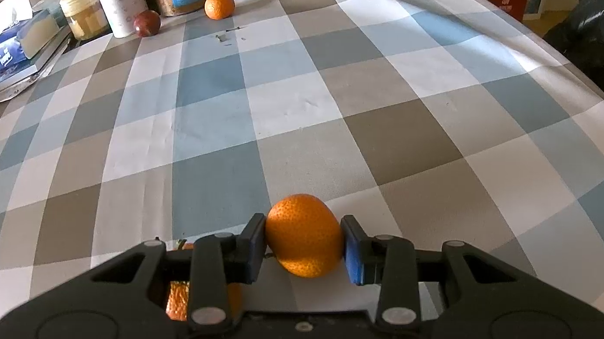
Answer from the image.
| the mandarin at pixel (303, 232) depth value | 12.0 centimetres |
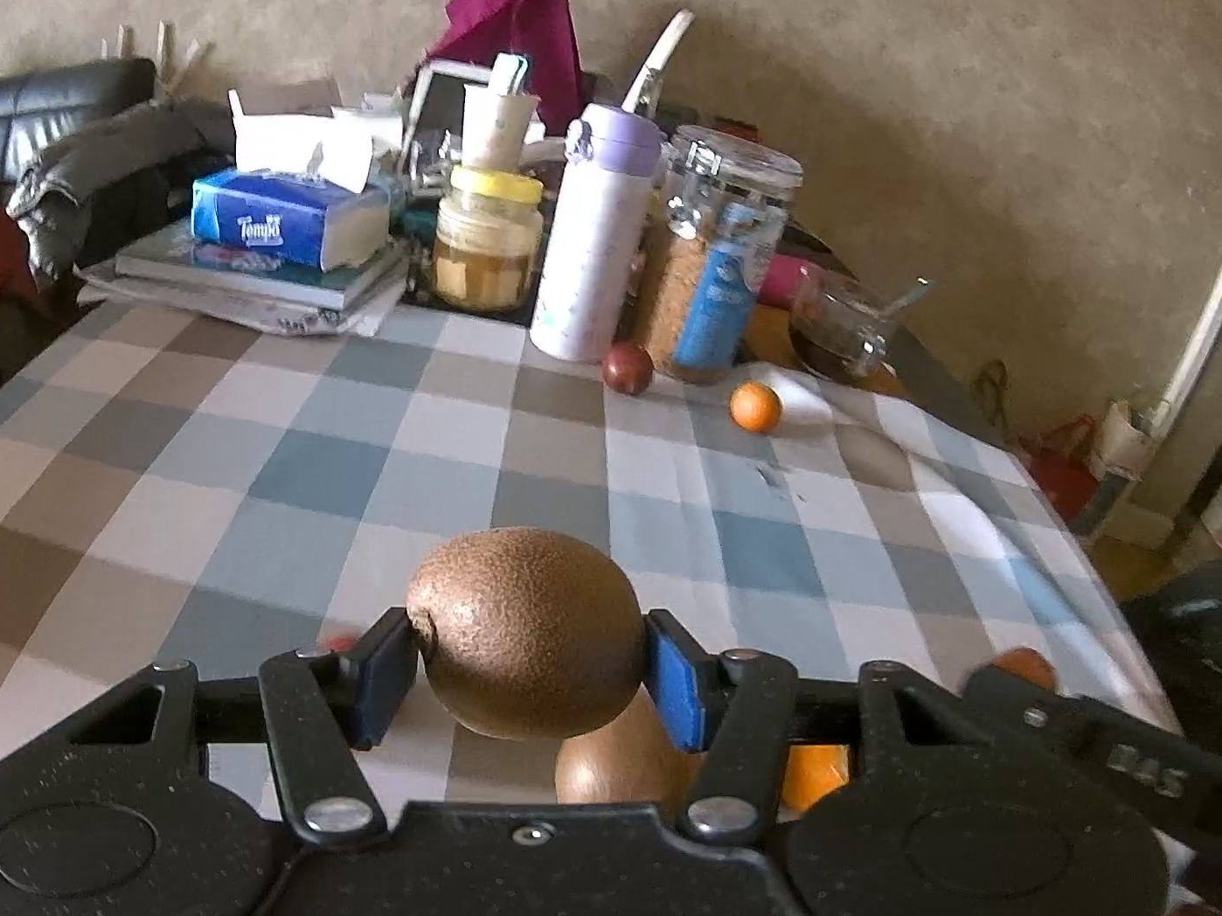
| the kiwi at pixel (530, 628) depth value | 11.9 centimetres |
